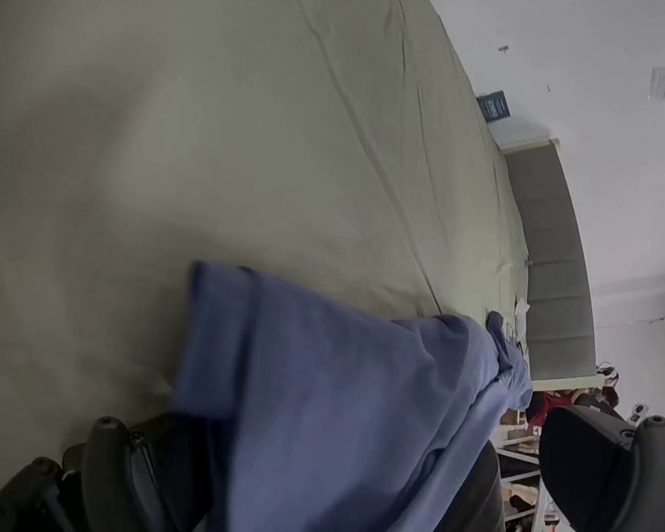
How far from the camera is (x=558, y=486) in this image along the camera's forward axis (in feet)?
0.170

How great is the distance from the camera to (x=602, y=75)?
653 mm

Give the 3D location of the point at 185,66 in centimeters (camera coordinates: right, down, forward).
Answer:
(-5.3, -6.7, 7.8)

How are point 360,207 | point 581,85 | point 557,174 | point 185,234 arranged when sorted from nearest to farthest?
point 185,234 → point 360,207 → point 581,85 → point 557,174

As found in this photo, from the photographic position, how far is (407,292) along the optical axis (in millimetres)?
182

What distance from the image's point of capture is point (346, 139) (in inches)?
5.85

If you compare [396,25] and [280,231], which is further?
[396,25]

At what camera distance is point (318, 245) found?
0.412 feet

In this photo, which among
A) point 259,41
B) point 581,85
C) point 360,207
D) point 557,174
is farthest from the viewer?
point 557,174

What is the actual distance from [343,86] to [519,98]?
1.216 metres

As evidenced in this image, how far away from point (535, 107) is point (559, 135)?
0.197 metres

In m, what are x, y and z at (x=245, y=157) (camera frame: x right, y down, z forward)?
(-0.032, -0.038, 0.099)

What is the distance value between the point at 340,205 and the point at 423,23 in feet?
1.435

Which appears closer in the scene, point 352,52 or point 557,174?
point 352,52

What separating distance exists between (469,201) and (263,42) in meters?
0.334

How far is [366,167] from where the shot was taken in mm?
161

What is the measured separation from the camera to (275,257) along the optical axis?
0.105 meters

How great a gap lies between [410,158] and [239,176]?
0.529ft

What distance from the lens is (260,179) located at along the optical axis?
0.104 metres

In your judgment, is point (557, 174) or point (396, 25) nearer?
point (396, 25)

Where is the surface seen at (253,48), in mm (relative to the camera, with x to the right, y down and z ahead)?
(-38, -92, 101)

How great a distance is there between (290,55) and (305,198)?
7.4cm

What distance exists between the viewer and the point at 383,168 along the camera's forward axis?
7.00 inches
